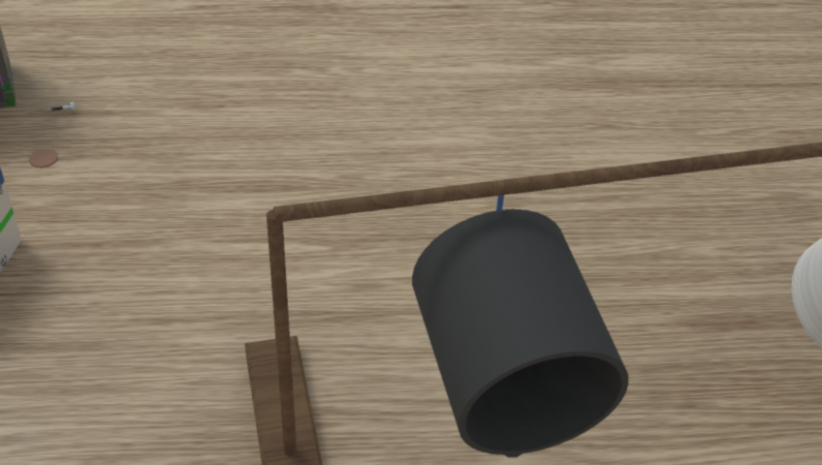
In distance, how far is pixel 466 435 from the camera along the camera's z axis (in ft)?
1.377

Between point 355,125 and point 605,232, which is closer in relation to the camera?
point 605,232

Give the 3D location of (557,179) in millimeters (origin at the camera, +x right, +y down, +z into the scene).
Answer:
(63, -23, 434)

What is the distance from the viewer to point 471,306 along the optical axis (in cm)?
41.5

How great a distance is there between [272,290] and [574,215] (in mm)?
301

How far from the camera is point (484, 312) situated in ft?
1.347

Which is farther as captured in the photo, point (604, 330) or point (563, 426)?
point (563, 426)

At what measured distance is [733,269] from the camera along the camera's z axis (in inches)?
25.71

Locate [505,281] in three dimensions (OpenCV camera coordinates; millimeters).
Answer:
(39, 20, 416)

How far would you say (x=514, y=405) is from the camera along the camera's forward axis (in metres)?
0.457

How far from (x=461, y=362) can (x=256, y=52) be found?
0.480 meters

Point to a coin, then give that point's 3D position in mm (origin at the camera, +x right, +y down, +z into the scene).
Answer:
(43, 158), at (-255, -51, 707)

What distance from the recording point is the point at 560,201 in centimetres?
69.8

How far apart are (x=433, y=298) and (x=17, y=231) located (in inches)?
13.00

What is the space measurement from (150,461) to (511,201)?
0.979ft

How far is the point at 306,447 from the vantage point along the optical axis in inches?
20.64

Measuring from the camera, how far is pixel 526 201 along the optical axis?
0.696m
